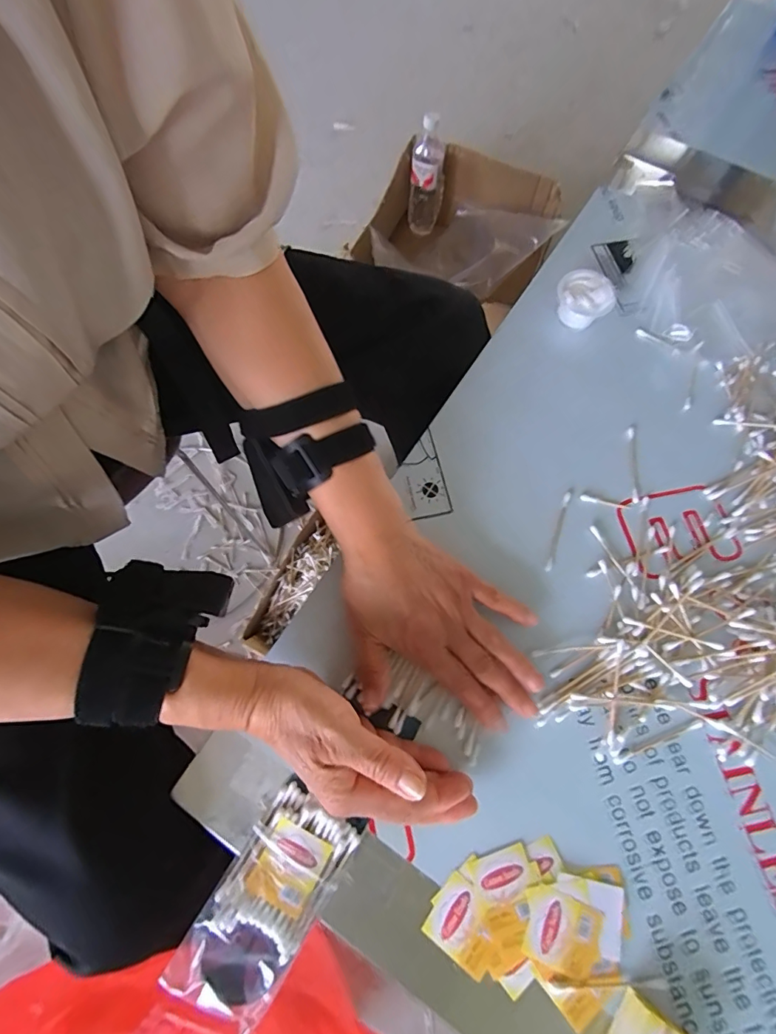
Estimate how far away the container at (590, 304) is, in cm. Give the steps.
Opposite edges: (583, 269), (583, 330)
True size ≈ 5.9 cm
Size in the image = 330 − 269 = 61 px
Focal length ≈ 460 px
Distance from the camera = focal length × true size / size in the image = 460 × 5.9 / 61 = 44.5 cm
